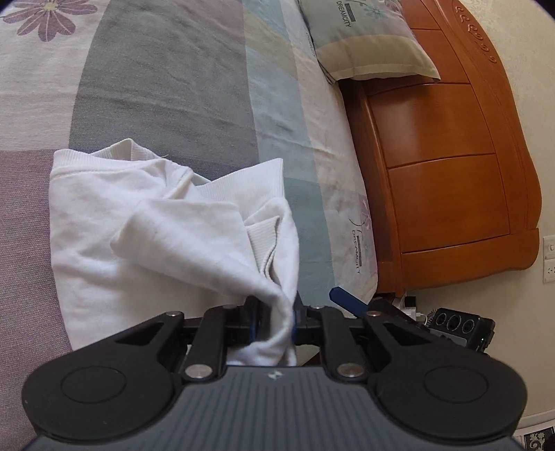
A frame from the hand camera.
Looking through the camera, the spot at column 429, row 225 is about 25.9 in away.
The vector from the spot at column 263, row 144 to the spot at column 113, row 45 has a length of 9.6 in.
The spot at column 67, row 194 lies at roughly 5.2 in from the camera.
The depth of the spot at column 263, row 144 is 13.9 in.
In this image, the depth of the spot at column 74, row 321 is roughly 5.1 in.
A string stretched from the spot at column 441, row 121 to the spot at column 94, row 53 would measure 33.5 in.
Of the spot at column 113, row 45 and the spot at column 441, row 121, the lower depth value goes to the spot at column 113, row 45.
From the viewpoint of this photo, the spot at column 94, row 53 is 6.1 in away.
